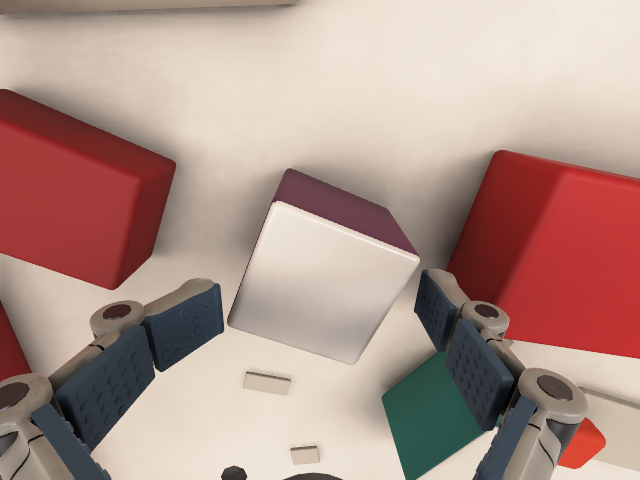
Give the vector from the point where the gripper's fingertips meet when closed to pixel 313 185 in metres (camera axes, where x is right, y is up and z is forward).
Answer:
(0.004, 0.047, 0.005)

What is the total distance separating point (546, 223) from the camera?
0.393 ft

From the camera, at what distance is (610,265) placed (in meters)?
0.13

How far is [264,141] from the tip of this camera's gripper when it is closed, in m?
0.07

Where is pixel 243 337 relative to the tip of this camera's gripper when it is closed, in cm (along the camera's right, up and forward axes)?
(-4.4, -4.2, 6.6)

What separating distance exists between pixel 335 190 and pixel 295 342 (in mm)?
74

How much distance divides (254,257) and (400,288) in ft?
0.19

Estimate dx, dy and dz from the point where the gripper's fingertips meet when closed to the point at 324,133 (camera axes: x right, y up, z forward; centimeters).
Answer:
(0.9, 7.4, 1.4)

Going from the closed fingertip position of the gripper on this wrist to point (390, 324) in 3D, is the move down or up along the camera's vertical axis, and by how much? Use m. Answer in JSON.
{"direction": "down", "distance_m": 0.033}

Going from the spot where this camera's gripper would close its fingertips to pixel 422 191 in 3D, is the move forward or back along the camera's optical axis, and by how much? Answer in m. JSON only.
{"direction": "forward", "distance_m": 0.027}

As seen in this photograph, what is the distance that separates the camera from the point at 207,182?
16.2 centimetres

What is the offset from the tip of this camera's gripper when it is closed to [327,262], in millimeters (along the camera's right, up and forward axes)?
(9, 14, -23)

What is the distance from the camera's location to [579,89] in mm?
146

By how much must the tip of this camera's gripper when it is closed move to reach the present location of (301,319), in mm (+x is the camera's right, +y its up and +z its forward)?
(-1, -10, -13)

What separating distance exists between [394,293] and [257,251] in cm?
5.5

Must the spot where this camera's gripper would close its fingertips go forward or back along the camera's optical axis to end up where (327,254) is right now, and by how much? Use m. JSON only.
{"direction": "back", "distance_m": 0.025}

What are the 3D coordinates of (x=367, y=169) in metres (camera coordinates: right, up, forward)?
(0.025, 0.036, 0.160)

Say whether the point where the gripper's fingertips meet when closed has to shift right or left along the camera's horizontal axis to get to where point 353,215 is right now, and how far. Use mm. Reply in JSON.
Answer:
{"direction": "right", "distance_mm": 20}

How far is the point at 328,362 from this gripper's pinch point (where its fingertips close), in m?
0.10

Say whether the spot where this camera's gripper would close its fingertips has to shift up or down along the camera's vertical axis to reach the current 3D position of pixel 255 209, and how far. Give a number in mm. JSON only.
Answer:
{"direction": "up", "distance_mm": 38}
